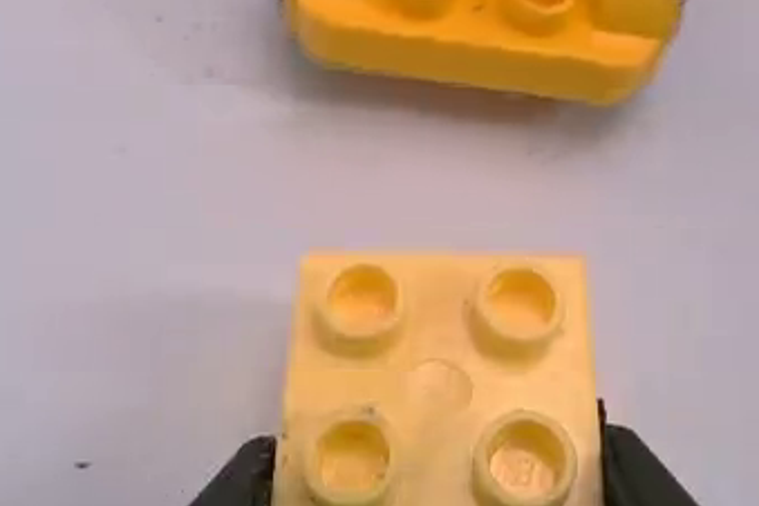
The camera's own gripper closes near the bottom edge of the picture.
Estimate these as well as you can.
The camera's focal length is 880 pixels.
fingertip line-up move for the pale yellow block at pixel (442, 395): Right 0.0 cm, then up 1.1 cm.
